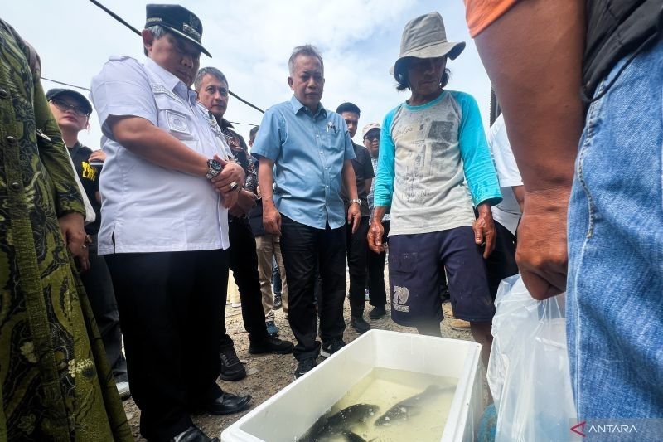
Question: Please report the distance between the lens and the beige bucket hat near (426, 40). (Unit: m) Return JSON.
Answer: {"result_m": 1.66}

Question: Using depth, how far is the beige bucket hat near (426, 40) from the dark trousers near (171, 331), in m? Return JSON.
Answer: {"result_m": 1.57}

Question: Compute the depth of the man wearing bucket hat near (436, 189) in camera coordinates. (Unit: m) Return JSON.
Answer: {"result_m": 1.69}

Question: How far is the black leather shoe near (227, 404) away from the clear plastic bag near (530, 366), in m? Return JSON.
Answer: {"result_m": 1.21}

